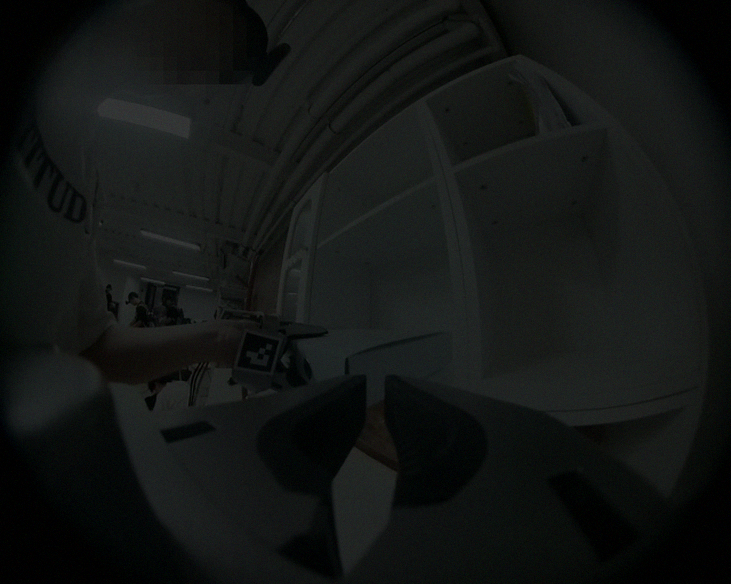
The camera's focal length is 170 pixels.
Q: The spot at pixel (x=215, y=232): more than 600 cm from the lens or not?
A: No.
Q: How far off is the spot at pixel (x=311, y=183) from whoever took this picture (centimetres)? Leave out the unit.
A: 132
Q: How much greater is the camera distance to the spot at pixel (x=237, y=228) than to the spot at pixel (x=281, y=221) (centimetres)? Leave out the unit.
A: 62
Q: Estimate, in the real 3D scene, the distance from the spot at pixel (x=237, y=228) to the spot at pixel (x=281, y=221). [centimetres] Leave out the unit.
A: 145
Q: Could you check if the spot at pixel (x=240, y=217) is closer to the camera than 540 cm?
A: Yes.
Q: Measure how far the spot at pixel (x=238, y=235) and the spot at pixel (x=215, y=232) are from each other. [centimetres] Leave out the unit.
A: 41
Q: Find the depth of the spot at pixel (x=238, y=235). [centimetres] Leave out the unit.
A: 262
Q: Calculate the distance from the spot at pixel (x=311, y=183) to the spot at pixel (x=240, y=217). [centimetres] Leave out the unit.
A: 186
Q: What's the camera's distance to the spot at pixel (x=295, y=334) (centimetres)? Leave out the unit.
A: 27
